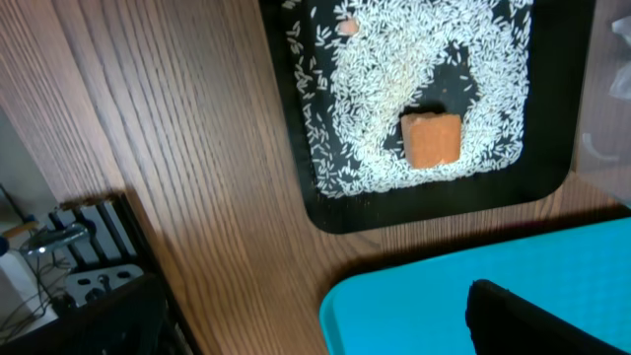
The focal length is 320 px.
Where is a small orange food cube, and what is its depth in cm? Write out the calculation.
Pixel: (430, 129)
Edge pixels: (404, 142), (460, 137)
Size in pixels = √((460 - 404)² + (142 - 137)²) = 56 px
Actual size ≈ 3.9 cm
Distance = focal length · actual size / size in pixels = 320 · 3.9 / 56 = 22.3 cm
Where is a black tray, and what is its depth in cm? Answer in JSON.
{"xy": [520, 183], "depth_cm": 26.2}
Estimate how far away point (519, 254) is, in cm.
29.9
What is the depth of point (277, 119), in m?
0.24
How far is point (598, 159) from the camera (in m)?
0.26
